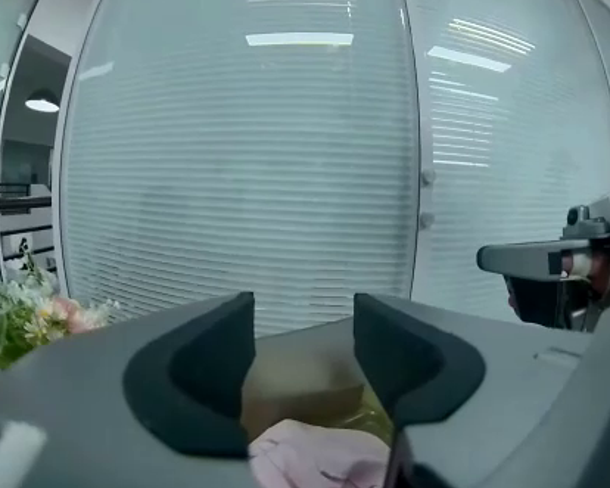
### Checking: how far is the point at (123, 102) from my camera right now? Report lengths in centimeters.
46.0cm

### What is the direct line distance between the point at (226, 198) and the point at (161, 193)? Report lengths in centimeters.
19.3cm

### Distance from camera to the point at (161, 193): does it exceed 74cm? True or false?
false

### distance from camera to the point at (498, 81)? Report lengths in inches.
16.4in

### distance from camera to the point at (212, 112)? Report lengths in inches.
18.5in

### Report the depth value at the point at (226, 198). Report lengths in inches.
20.6in

